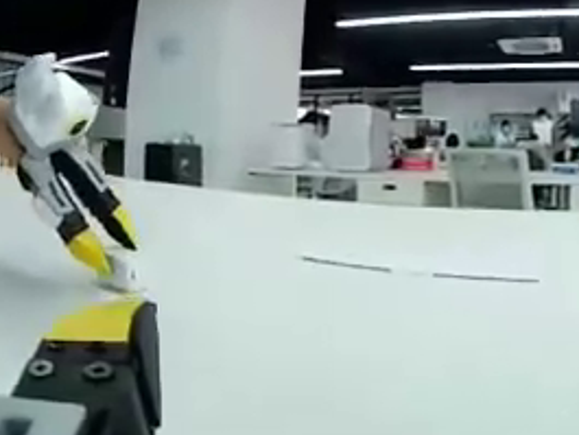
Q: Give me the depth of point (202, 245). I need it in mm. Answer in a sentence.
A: The camera is 669 millimeters from point (202, 245).
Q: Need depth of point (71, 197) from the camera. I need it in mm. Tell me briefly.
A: 412 millimeters, roughly.
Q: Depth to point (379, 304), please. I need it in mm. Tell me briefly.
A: Maybe 423 millimeters.
